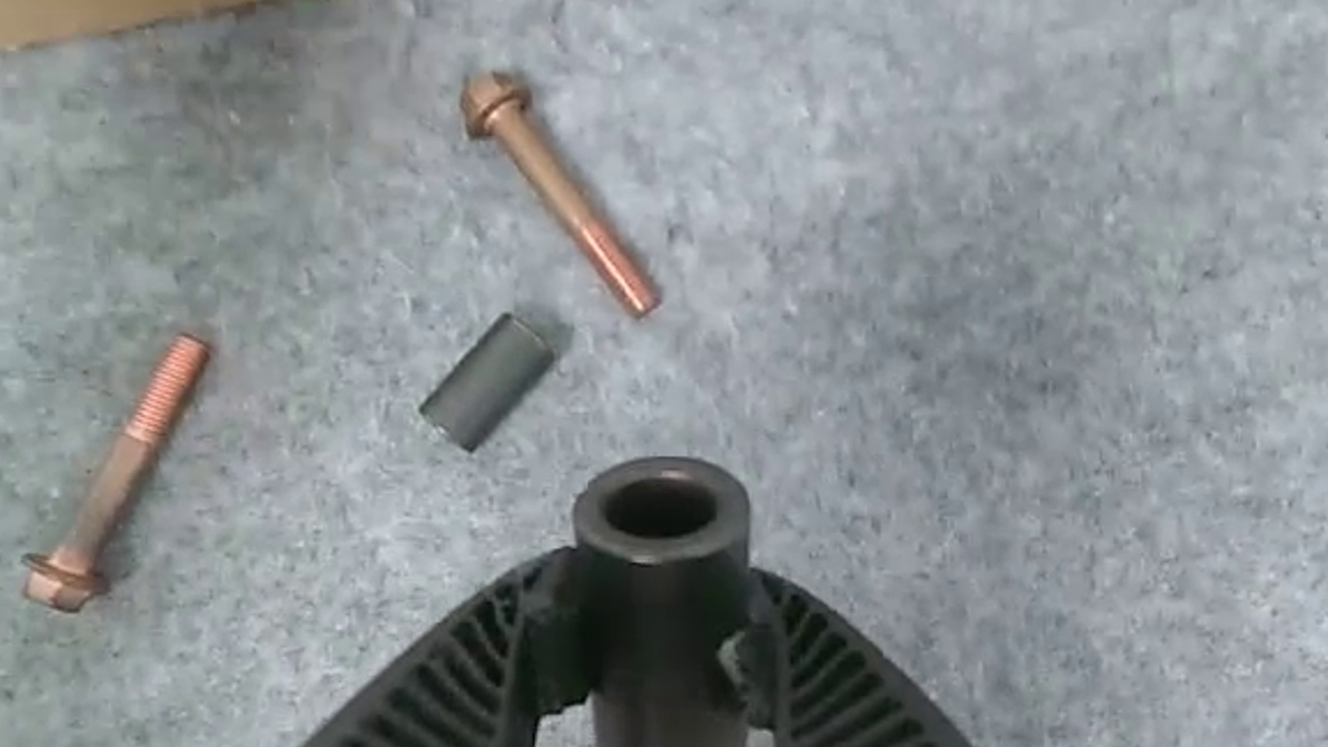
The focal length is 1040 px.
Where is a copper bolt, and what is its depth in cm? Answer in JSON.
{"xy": [65, 579], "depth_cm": 25.5}
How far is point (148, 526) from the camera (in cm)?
27.2
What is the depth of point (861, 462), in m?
0.275
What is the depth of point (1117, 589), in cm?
27.1
